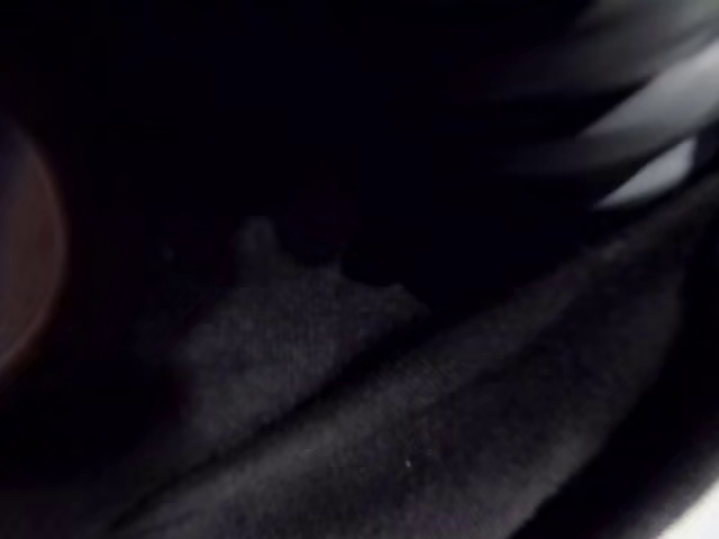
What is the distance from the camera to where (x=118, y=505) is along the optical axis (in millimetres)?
110

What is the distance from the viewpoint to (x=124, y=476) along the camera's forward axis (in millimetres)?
115

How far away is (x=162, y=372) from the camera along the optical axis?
129 millimetres

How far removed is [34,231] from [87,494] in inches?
3.67

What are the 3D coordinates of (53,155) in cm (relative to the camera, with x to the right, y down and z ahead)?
(-12.3, -4.8, 13.2)

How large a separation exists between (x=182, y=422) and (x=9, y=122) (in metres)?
0.145

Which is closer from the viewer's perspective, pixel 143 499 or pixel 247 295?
pixel 143 499

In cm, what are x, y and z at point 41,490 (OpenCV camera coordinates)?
(-10.4, 6.7, 10.6)

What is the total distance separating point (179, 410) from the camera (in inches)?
4.89

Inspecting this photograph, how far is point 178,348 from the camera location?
0.133 metres

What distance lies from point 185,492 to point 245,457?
2.1 centimetres

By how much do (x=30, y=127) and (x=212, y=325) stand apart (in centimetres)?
11.1

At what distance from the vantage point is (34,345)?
11.7 cm

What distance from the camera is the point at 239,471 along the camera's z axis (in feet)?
0.404

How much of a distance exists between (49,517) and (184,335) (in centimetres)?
6.7

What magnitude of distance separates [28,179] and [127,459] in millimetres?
108

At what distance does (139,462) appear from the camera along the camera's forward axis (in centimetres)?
11.8

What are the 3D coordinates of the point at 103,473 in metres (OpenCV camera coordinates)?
(-0.088, 0.065, 0.113)

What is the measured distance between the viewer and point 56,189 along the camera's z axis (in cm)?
12.7
